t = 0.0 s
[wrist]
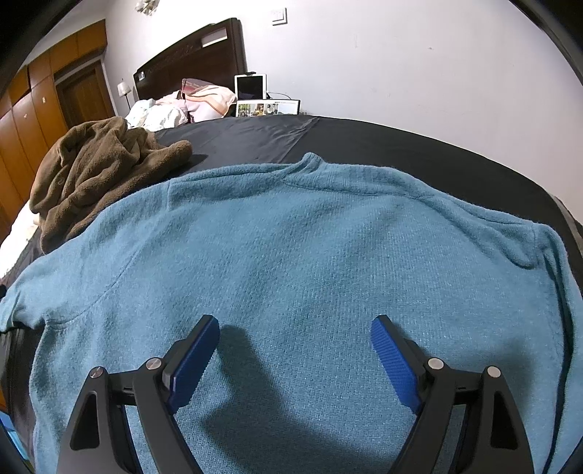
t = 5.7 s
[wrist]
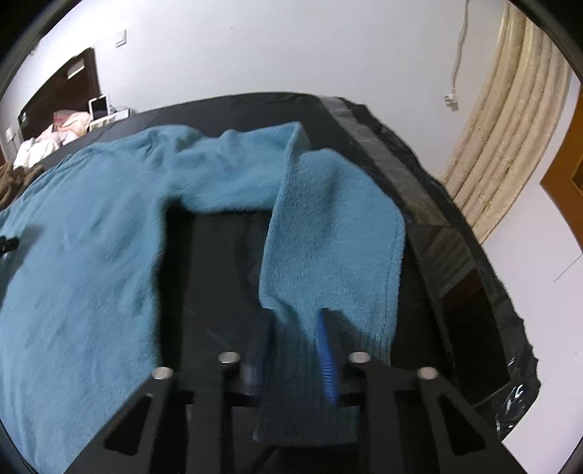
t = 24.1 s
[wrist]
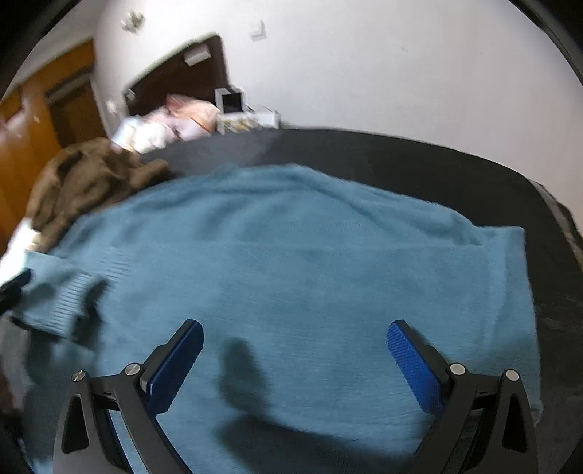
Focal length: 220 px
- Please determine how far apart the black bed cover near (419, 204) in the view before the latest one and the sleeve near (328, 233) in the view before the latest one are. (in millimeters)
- 141 millimetres
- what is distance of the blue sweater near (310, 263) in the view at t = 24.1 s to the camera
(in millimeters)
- 137 millimetres
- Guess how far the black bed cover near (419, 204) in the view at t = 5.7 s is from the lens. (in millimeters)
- 222 millimetres
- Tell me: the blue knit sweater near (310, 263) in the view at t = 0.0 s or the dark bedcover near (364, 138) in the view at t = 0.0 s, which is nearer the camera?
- the blue knit sweater
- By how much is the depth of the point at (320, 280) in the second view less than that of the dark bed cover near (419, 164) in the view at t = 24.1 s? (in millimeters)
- 120 millimetres
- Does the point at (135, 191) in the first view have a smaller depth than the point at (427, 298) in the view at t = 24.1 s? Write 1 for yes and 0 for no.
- 0
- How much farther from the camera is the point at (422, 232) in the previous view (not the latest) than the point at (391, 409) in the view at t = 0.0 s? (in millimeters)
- 109 millimetres
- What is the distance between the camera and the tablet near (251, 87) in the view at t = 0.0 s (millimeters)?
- 751 millimetres
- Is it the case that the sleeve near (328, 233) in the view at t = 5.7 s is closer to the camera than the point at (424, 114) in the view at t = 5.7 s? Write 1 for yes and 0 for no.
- 1
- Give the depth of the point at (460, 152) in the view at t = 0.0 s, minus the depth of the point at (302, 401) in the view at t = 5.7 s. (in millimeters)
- 181 millimetres
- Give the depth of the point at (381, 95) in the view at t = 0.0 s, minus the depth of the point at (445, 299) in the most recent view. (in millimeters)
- 538 millimetres
